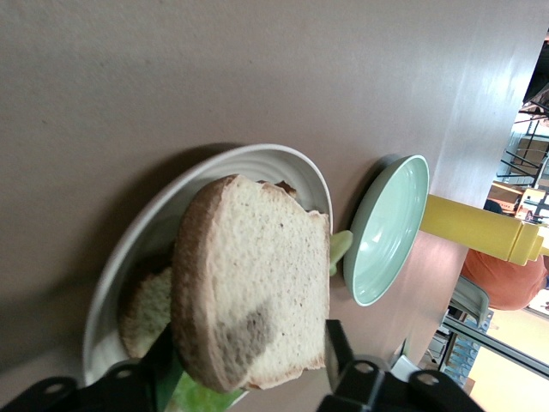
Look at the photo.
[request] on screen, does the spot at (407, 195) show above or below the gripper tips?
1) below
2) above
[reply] 2) above
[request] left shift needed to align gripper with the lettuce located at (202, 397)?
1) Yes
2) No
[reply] 1) Yes
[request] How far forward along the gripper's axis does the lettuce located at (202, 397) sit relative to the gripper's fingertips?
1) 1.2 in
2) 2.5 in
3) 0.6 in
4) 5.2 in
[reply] 1) 1.2 in
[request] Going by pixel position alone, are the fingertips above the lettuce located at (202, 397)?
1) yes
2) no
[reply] 1) yes
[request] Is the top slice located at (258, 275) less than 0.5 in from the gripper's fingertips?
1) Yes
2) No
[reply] 2) No
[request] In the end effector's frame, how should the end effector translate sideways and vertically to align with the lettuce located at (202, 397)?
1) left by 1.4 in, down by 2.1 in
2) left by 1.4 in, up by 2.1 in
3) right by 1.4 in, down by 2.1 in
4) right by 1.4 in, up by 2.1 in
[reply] 1) left by 1.4 in, down by 2.1 in
